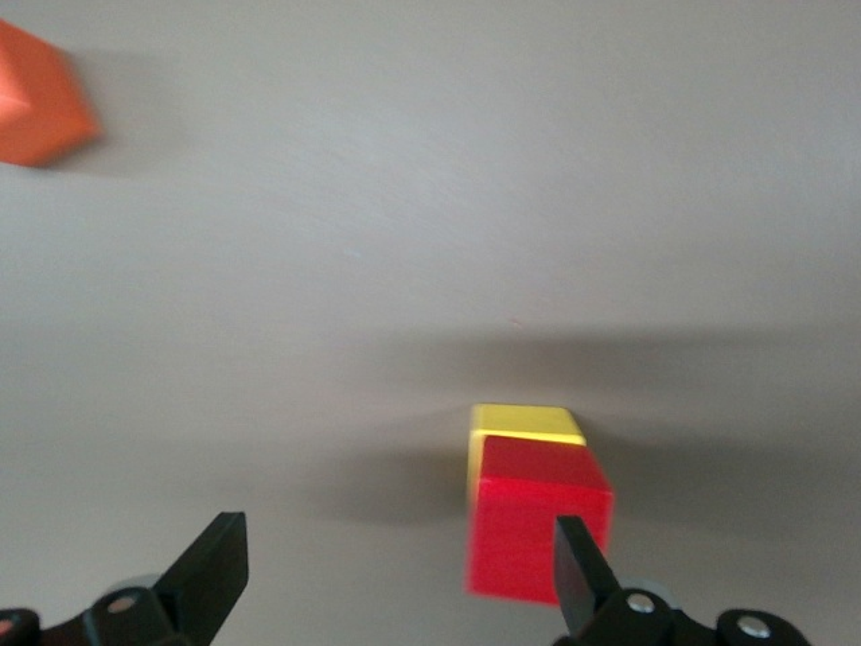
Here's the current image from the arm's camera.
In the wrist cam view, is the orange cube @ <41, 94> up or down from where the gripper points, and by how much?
166mm up
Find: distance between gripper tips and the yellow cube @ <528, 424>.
roughly 104mm
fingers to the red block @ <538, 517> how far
roughly 59mm
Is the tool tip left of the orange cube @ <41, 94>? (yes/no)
no
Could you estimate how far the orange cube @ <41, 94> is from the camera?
roughly 248mm
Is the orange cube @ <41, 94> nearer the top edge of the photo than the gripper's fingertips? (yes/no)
yes
